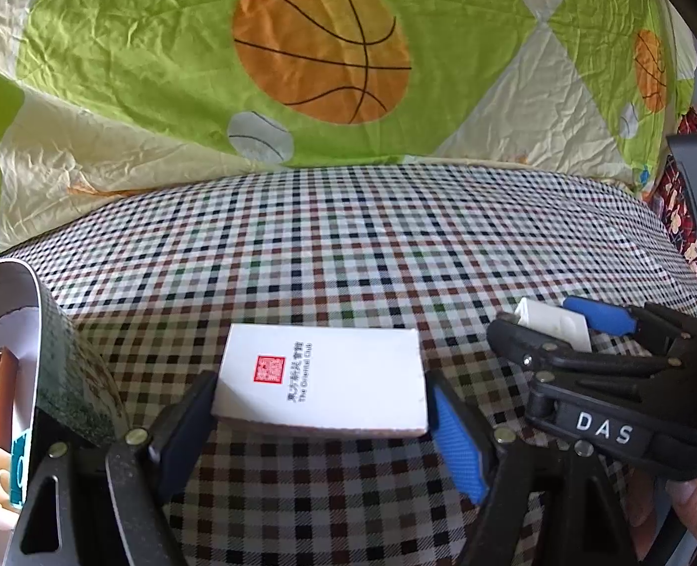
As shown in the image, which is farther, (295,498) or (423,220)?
(423,220)

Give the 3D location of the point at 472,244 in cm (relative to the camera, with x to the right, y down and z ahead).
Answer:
(9.6, -3.0, 22.0)

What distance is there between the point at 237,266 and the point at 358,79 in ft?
0.634

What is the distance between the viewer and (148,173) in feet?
0.825

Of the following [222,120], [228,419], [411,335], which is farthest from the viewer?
[222,120]

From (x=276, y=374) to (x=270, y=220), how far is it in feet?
0.517

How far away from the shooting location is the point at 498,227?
0.241m

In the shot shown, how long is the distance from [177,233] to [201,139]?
0.339 ft

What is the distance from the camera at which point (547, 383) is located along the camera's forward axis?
0.274ft

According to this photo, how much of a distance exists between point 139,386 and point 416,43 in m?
0.332

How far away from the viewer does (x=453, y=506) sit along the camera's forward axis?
0.096m

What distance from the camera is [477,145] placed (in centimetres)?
31.1

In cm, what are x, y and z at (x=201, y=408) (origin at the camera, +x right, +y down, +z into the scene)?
(-4.7, 4.1, 8.4)

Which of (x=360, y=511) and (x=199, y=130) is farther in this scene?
(x=199, y=130)

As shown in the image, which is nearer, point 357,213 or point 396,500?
point 396,500

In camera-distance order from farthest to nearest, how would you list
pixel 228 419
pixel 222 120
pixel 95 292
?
1. pixel 222 120
2. pixel 95 292
3. pixel 228 419

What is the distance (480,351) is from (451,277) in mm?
57

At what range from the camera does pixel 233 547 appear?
78mm

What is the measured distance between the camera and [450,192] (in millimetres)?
274

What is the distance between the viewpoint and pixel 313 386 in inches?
3.89

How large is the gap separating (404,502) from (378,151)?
11.97 inches

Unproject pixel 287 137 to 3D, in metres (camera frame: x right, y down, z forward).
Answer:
(-0.057, -0.143, 0.268)

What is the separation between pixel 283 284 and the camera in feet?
0.598
